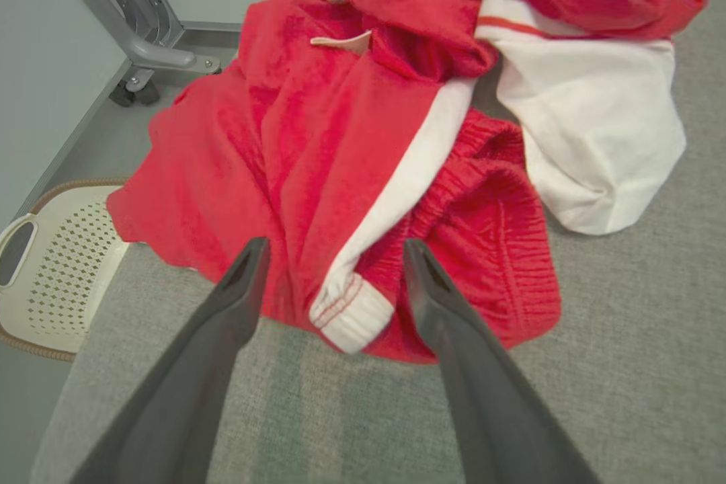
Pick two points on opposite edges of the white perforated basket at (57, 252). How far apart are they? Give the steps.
True size ≈ 24.7 cm
Edge pixels: (14, 345), (92, 179)
Size in the image = √((92 - 14)² + (345 - 179)²) = 183 px
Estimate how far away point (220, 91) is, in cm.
18.3
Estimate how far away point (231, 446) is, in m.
0.13
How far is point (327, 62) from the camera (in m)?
0.16
